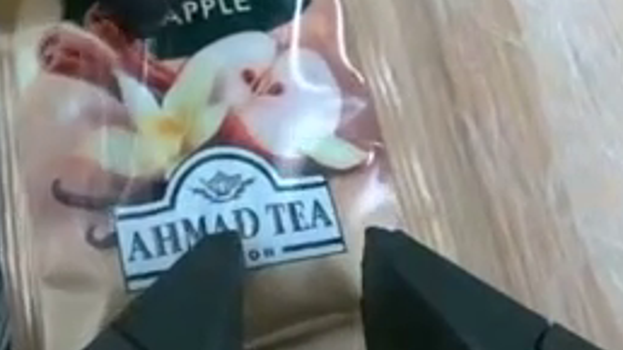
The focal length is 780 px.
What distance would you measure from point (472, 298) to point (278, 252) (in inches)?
1.10

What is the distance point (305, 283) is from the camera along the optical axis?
103 mm

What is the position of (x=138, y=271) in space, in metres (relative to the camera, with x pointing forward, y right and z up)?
(0.100, -0.022, -0.012)

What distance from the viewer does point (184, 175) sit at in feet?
0.348

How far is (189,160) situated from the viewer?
107 mm

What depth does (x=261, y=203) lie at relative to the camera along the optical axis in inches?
4.16

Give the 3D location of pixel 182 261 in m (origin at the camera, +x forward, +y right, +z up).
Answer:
(0.092, -0.015, -0.010)

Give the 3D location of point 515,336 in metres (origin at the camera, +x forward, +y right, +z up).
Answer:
(0.077, 0.019, -0.015)

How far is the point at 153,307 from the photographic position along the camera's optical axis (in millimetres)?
79

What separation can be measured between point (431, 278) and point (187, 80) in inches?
1.78

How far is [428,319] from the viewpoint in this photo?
0.083m

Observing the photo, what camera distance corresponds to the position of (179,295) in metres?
0.083

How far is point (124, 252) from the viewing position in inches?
3.95

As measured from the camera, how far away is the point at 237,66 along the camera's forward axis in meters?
0.114
